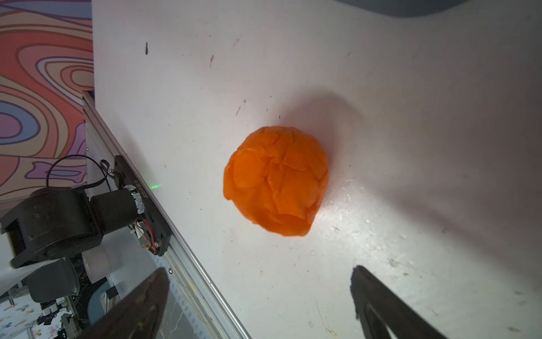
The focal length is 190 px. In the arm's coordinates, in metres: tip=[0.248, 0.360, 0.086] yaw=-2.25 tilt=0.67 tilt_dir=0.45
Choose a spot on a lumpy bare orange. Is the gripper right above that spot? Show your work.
Lumpy bare orange: at (277, 168)
Going straight down, the gripper lands at: (316, 221)
Gap right in the picture ≈ -0.006 m
Gap up in the picture ≈ 0.048 m
Picture right, in the arm's axes = (cos(yaw), sin(yaw)) = (cos(-2.25), sin(-2.25)) = (-0.628, -0.778)
Picture up, in the arm's axes = (-sin(yaw), cos(yaw)) = (0.778, -0.628)
Move = gap right × picture right + gap up × picture up = -0.006 × (-0.628, -0.778) + 0.048 × (0.778, -0.628) = (0.041, -0.025) m
Target = tip + move = (0.248, 0.360) + (0.041, -0.025) = (0.289, 0.335) m
Distance to move = √(0.041² + (-0.025)²) = 0.048 m
Lined up (within 0.02 m)? 0.048 ≥ 0.02, so no
